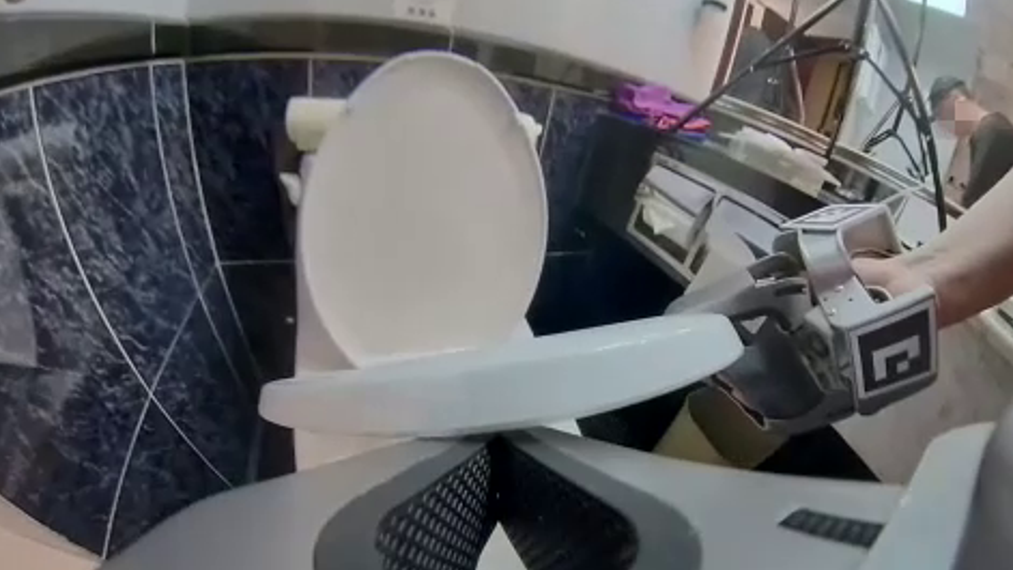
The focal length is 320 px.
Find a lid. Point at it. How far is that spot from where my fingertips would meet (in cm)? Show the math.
Where the fingertips would meet: pixel (515, 411), depth ≈ 11.0 cm
Lid: pixel (424, 203), depth ≈ 43.7 cm
Ahead = object depth - fingertip depth = 43.7 - 11.0 = 32.7 cm
Right of the fingertips ≈ -10.1 cm
Down from the fingertips ≈ -13.5 cm
Distance = √(ahead² + right² + down²) = √(32.7² + (-10.1)² + (-13.5)²) = 36.8 cm
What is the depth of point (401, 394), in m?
0.093
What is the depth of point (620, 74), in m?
0.636
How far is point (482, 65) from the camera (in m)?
0.550
